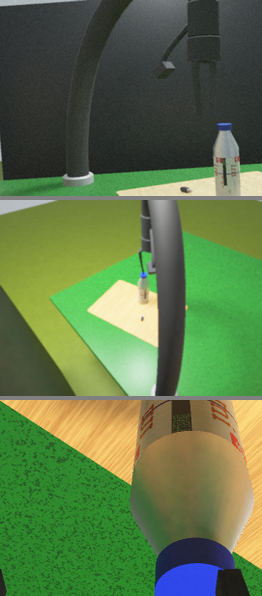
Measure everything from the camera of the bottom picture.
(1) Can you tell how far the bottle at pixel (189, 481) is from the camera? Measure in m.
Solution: 0.190
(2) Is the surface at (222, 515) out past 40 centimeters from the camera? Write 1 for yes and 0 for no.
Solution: 0
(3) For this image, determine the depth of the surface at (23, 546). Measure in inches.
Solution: 16.0
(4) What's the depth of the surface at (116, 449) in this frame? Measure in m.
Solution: 0.340
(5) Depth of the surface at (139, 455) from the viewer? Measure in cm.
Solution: 22.1
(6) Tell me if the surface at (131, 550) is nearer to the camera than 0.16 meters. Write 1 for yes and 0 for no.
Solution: 0
